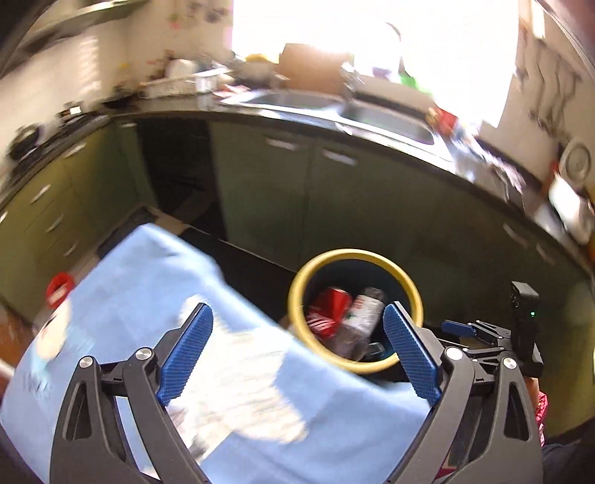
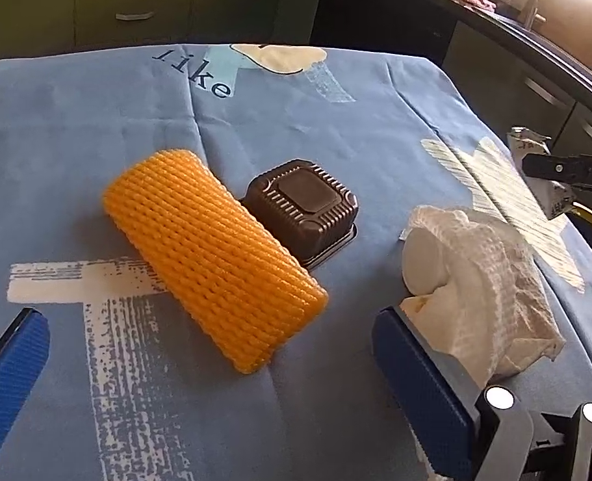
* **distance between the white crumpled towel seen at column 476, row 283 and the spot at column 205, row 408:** 13.4 cm
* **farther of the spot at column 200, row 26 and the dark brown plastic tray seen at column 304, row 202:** The spot at column 200, row 26
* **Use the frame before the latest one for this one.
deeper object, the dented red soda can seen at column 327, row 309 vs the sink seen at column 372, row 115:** The sink
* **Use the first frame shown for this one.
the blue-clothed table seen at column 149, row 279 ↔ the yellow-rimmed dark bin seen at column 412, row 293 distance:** 44.6 cm
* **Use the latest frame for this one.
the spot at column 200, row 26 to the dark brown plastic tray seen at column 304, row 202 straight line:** 148.5 cm
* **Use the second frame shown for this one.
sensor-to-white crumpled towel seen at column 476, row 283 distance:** 16.6 cm
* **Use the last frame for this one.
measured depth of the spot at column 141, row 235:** 20.3 cm
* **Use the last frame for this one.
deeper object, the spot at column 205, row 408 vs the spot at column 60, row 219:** The spot at column 60, row 219
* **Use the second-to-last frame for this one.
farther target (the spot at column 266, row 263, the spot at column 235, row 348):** The spot at column 266, row 263
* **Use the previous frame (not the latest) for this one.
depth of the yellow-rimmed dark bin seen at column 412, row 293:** 37.0 cm
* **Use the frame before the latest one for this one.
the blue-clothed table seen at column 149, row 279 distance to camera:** 30.1 cm
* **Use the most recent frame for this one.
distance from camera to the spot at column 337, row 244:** 26.3 cm
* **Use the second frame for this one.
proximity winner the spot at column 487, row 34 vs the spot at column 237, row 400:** The spot at column 237, row 400
